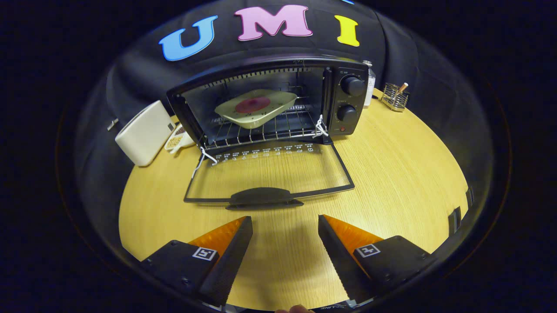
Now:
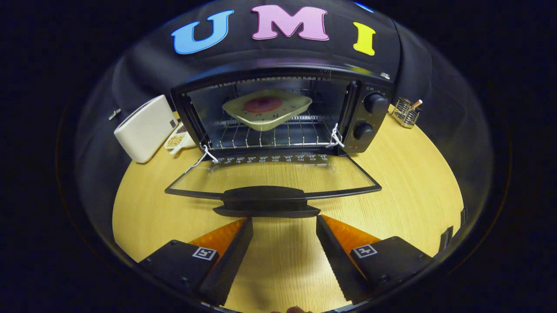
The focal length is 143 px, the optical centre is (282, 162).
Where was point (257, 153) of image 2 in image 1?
[250, 147]
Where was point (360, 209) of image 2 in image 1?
[354, 189]
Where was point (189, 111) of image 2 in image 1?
[185, 111]
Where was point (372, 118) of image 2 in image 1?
[352, 99]
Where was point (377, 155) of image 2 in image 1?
[368, 137]
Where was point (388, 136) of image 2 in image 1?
[378, 120]
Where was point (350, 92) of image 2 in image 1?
[327, 78]
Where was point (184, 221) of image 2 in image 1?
[186, 213]
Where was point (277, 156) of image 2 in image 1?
[268, 148]
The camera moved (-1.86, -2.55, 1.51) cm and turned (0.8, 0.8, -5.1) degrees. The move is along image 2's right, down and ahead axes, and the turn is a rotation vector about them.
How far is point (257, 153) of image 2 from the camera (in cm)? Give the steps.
Same point in image 1: (250, 147)
Lens distortion: small
With the camera's turn undone = (250, 147) rotated by (-0.8, -0.8, 5.1) degrees = (249, 146)
Disparity in x = 249 - 257 = -8 px, too small to triangulate
Estimated depth ≈ 28.8 cm
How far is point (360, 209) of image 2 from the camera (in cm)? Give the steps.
Same point in image 1: (354, 189)
Lens distortion: too large to triangulate
Estimated depth ≈ 20.9 cm
